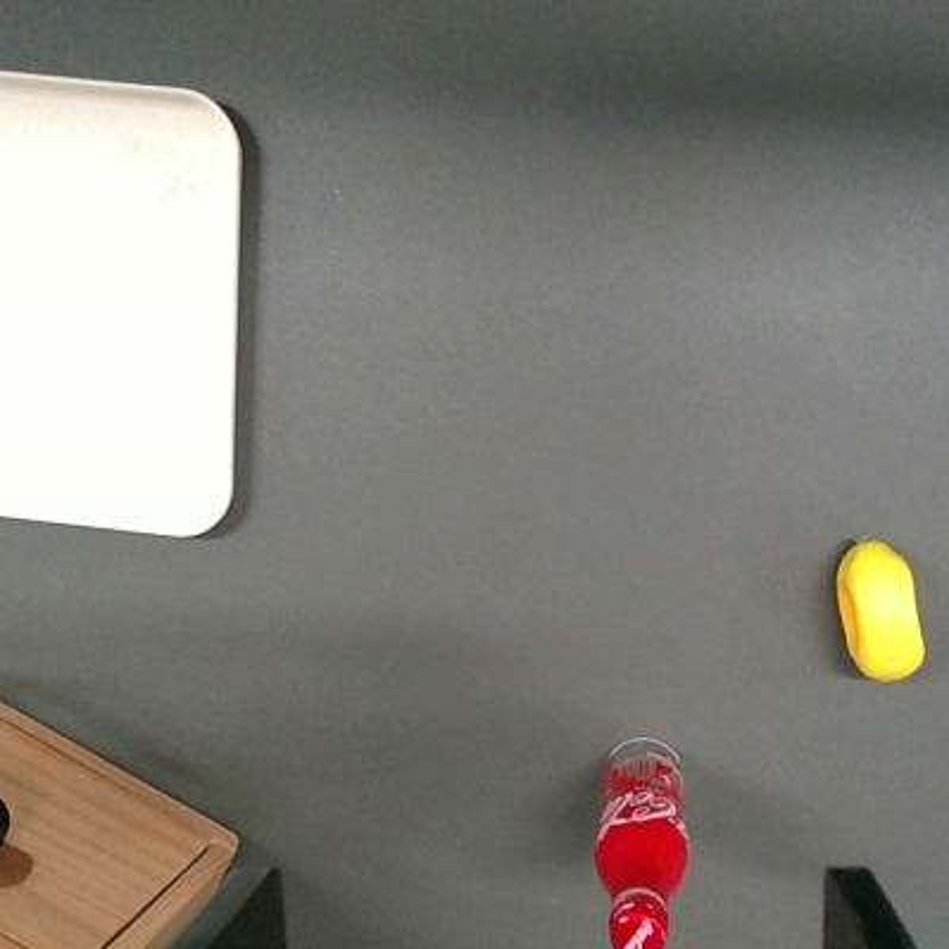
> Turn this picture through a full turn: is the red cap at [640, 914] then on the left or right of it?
right
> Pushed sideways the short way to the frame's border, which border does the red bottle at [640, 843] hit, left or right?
right
